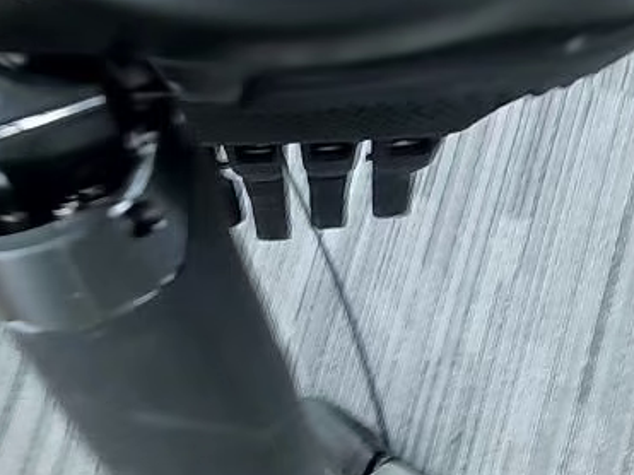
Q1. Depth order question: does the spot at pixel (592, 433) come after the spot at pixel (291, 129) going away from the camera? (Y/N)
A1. Y

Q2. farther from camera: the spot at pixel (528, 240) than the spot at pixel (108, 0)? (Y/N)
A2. Y

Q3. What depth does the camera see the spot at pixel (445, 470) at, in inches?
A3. 21.8in

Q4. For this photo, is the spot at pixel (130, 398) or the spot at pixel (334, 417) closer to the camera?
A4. the spot at pixel (130, 398)

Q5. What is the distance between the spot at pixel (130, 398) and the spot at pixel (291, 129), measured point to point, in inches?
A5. 1.9in

